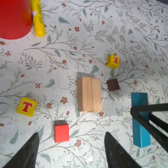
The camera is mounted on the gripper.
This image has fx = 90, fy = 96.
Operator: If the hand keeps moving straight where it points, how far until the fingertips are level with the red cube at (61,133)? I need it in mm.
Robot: 72 mm forward.
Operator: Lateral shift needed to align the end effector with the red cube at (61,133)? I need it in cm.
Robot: Approximately 1.9 cm to the left.
